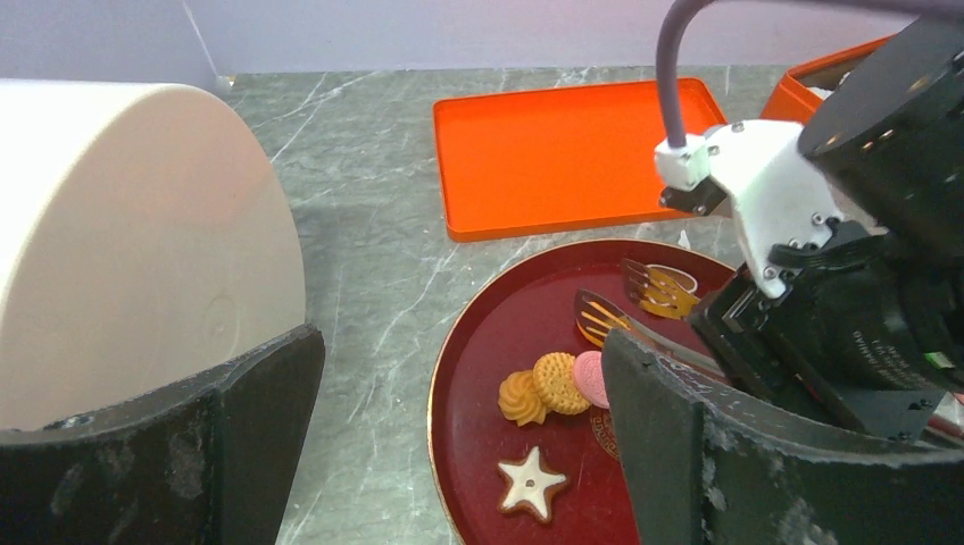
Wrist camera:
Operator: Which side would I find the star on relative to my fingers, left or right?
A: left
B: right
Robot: B
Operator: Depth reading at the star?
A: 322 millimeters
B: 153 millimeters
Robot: A
